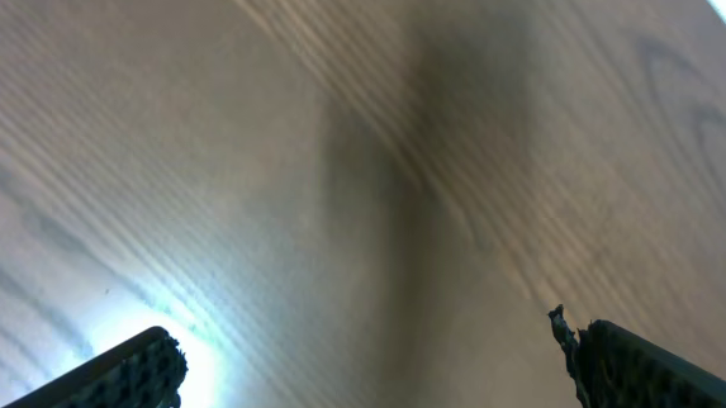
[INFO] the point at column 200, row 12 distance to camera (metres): 0.297
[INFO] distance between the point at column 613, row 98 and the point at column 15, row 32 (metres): 0.462
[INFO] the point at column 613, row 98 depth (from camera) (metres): 0.362
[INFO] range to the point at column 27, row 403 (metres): 0.064
